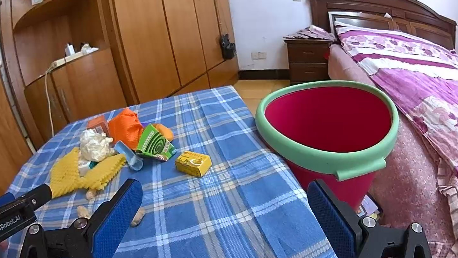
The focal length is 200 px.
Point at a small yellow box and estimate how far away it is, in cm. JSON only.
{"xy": [192, 163], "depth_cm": 24.3}
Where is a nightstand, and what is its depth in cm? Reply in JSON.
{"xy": [308, 55], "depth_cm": 167.9}
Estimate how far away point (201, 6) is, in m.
1.479
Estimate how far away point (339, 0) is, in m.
1.503
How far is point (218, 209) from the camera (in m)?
0.195
